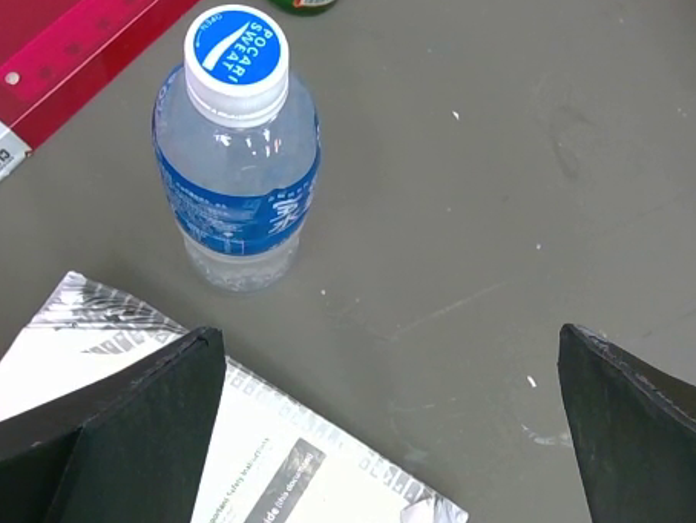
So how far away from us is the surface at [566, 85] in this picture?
Roughly 42.9 cm.
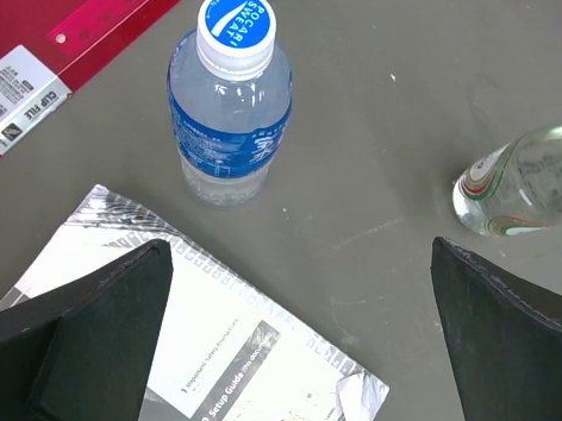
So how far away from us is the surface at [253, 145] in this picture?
Roughly 22.7 cm.
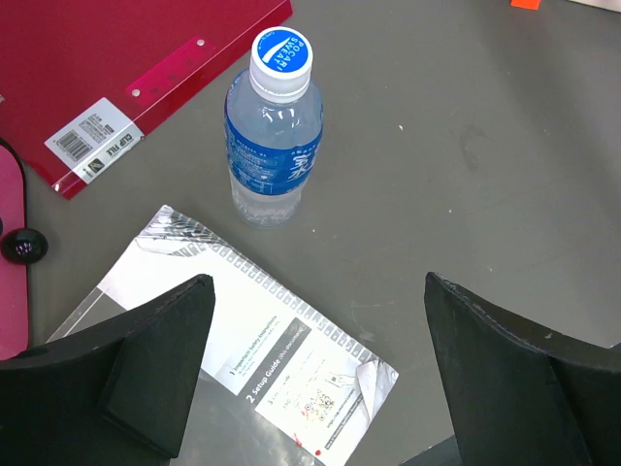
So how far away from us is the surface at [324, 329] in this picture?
Roughly 33.7 cm.
